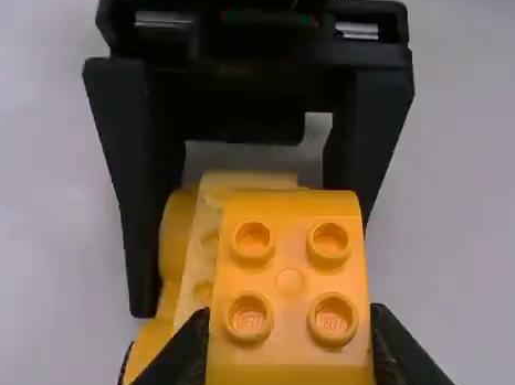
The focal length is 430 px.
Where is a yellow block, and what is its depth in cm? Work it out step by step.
Position in the image: (287, 360)
Edges: (211, 312), (368, 312)
Span in pixels = 368 - 211 = 157 px
Real span ≈ 3.2 cm
Depth = focal length · real span / span in pixels = 430 · 3.2 / 157 = 8.8 cm
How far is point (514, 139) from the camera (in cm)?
22.5
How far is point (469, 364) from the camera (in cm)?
15.0
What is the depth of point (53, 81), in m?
0.228
